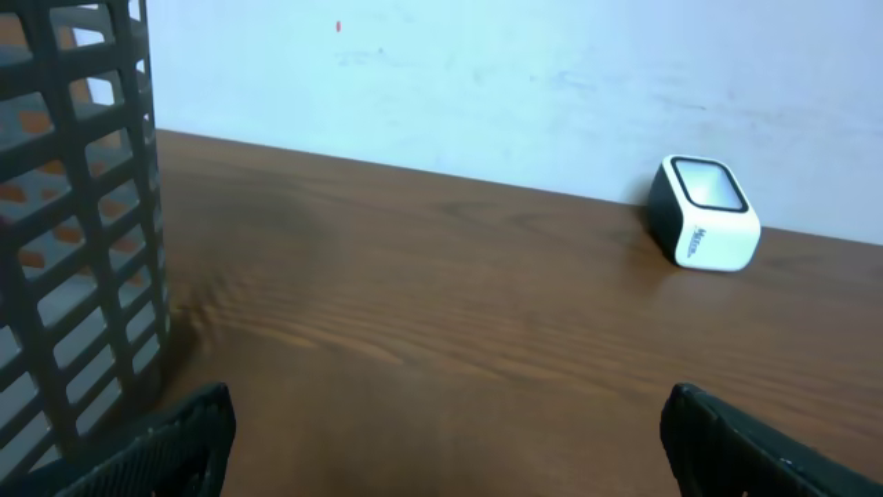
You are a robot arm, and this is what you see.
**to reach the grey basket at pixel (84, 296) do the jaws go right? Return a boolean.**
false

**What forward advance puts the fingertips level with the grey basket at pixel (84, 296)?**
0.083 m

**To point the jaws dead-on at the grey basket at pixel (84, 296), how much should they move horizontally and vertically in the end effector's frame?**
left 0.146 m, down 0.024 m

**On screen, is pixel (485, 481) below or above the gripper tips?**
below

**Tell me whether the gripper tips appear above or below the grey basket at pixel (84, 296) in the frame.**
below

